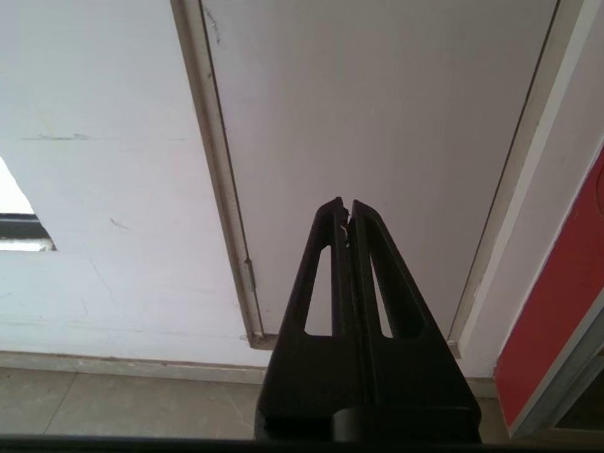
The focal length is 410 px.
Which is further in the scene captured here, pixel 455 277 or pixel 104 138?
pixel 455 277

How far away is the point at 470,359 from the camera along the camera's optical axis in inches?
42.08

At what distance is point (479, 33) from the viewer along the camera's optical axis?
23.15 inches

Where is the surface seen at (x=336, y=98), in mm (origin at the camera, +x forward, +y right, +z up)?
(673, 57, 212)

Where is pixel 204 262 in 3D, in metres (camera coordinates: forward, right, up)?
(0.924, -0.220, -0.081)

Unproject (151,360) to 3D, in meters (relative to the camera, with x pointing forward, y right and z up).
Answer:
(1.230, -0.453, -0.403)

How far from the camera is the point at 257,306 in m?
1.061

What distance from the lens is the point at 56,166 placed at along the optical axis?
78.3 cm

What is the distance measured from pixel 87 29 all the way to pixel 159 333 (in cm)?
78.7

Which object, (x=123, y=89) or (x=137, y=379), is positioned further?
(x=137, y=379)

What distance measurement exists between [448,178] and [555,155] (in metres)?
0.174

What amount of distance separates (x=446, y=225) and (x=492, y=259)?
0.435ft

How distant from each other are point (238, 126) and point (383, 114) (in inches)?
9.97

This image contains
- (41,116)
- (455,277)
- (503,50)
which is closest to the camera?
(503,50)

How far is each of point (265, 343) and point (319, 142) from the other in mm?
638

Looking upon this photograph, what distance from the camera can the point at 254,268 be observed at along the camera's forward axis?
0.969 m

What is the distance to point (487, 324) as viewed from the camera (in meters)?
0.966

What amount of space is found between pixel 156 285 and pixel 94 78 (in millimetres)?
509

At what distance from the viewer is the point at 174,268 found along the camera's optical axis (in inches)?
37.32

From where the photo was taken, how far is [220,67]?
2.160 ft

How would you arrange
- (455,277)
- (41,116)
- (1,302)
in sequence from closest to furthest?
1. (41,116)
2. (455,277)
3. (1,302)

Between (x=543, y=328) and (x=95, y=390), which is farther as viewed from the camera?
(x=95, y=390)

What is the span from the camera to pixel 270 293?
102.5 cm
